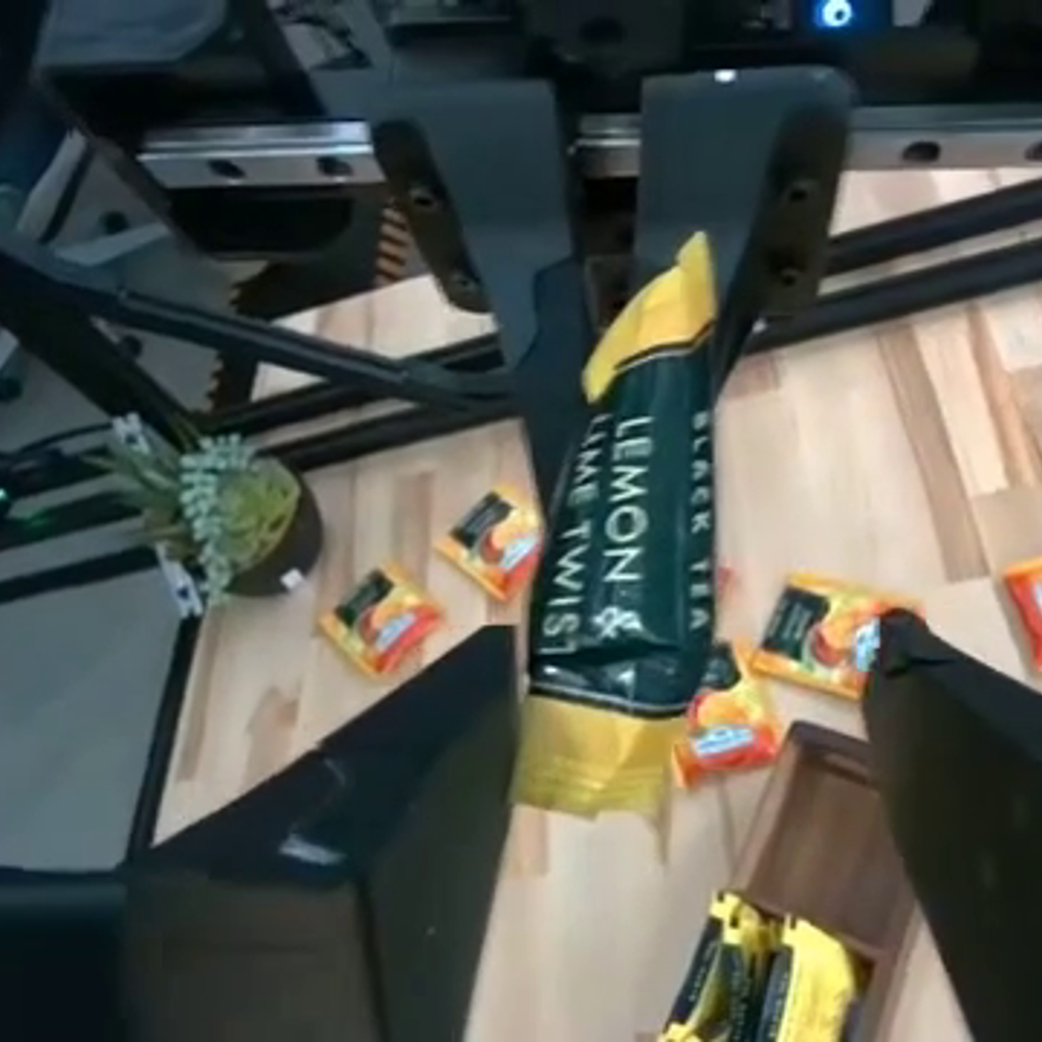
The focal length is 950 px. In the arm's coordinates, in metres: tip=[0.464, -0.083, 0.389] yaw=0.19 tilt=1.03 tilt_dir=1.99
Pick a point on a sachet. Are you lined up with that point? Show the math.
Sachet: pixel (612, 565)
Going straight down, the gripper lands at: (710, 674)
Gap right in the image ≈ -0.010 m
Gap up in the image ≈ 0.013 m
Image right, in the arm's axes = (cos(yaw), sin(yaw)) = (cos(0.19), sin(0.19)) = (0.982, 0.189)
Image up, in the arm's axes = (-sin(yaw), cos(yaw)) = (-0.189, 0.982)
Move = gap right × image right + gap up × image up = -0.010 × (0.982, 0.189) + 0.013 × (-0.189, 0.982) = (-0.012, 0.011) m
New position = tip + move = (0.464, -0.083) + (-0.012, 0.011) = (0.452, -0.072) m
Length of the move = √((-0.012)² + 0.011²) = 0.016 m
Lined up (within 0.02 m)? 0.016 < 0.02, so yes
